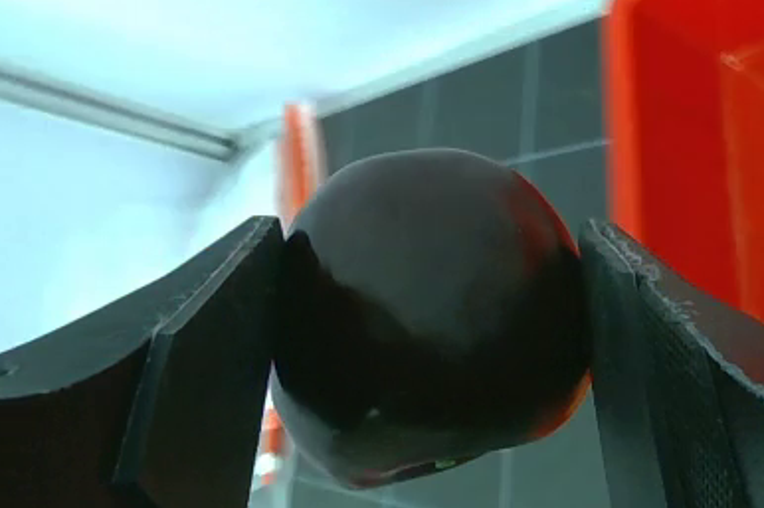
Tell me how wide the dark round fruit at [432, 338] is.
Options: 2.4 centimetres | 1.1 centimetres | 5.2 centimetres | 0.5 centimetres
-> 5.2 centimetres
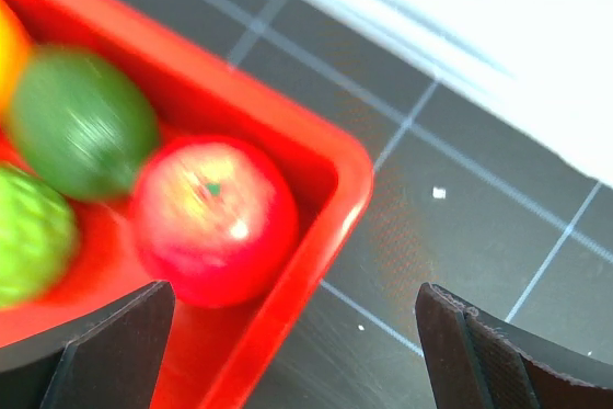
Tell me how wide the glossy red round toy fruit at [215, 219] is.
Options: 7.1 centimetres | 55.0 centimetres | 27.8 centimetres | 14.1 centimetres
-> 7.1 centimetres
